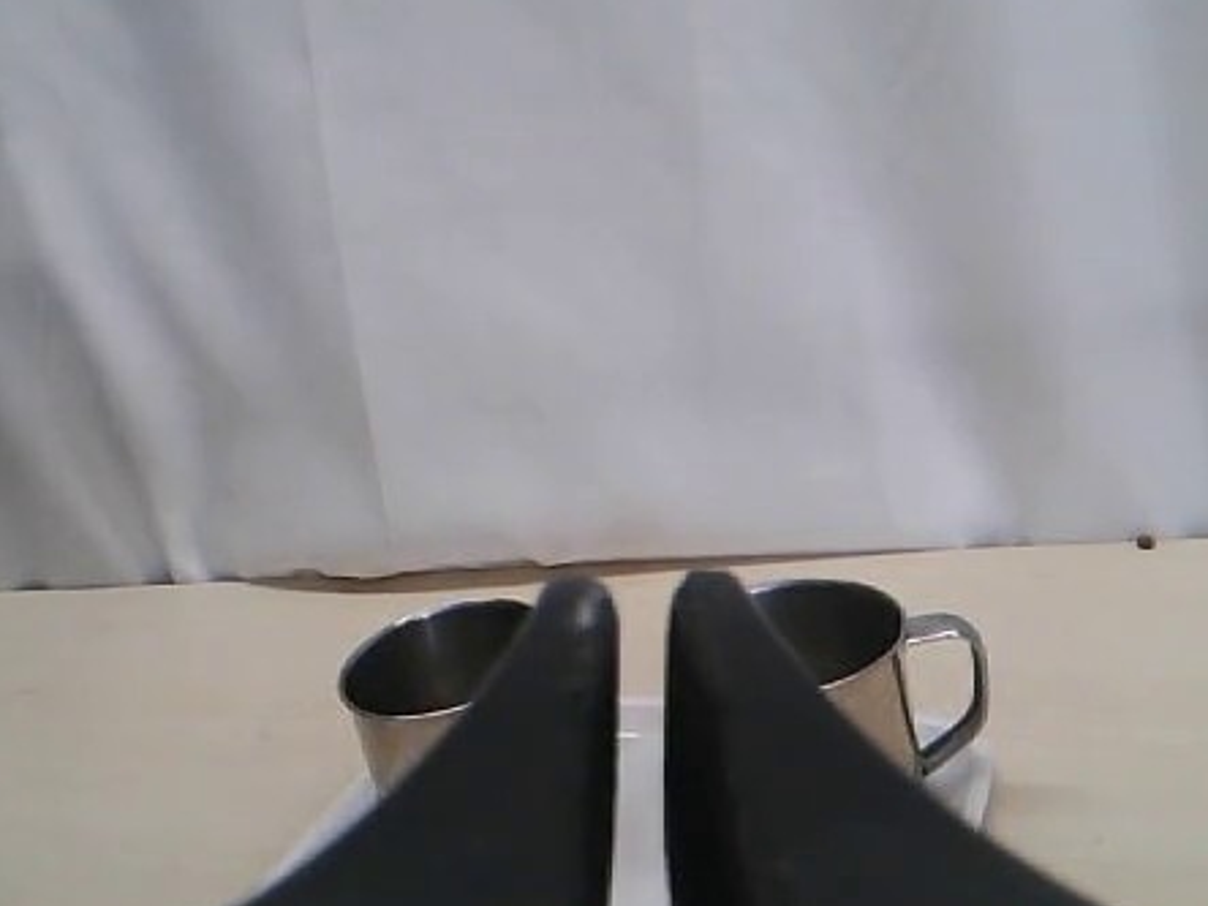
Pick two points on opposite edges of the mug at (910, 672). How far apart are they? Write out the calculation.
Physical size ≈ 7.8 cm
Edges: (818, 580), (974, 736)
Size in the image = √((974 − 818)² + (736 − 580)²) = 221 px
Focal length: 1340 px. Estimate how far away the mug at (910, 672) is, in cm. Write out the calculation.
Distance from the camera = focal length × physical size ÷ size in the image = 1340 × 7.8 ÷ 221 = 47.3 cm
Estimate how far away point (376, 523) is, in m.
0.776
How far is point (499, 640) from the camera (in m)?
0.545
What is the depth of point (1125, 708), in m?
0.534
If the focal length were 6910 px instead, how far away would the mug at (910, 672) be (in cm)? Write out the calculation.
Distance from the camera = focal length × physical size ÷ size in the image = 6910 × 7.8 ÷ 221 = 243.9 cm
